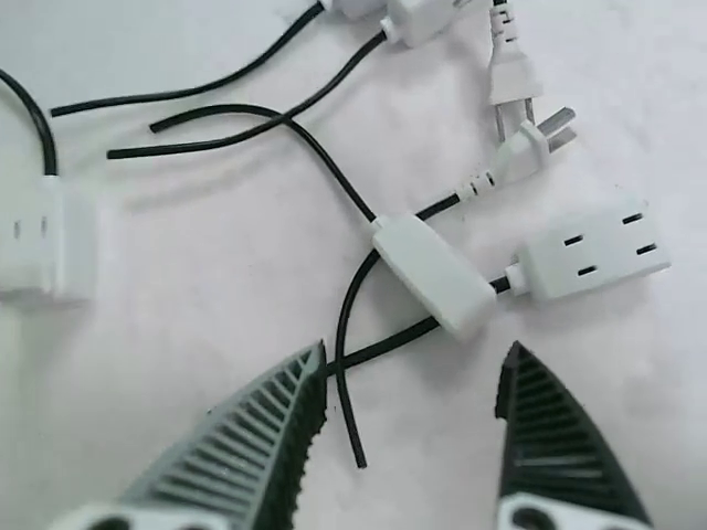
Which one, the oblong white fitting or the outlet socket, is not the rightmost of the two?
the oblong white fitting
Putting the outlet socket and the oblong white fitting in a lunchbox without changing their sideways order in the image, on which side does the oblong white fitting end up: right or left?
left
